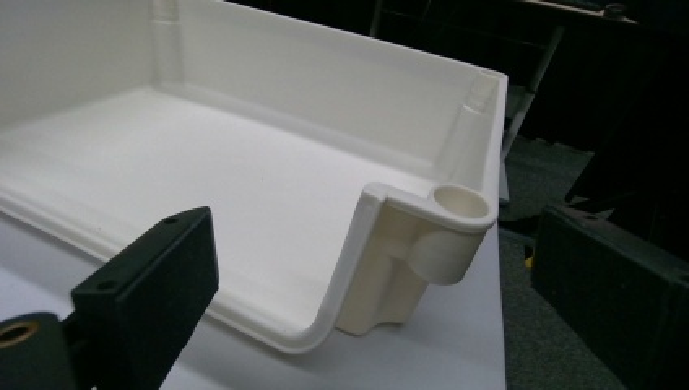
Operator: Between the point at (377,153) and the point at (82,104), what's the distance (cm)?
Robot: 23.0 cm
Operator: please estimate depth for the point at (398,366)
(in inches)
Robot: 5.7 in
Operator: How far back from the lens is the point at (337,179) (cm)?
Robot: 25.0 cm
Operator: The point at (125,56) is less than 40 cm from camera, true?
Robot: yes
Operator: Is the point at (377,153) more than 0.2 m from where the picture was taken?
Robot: yes
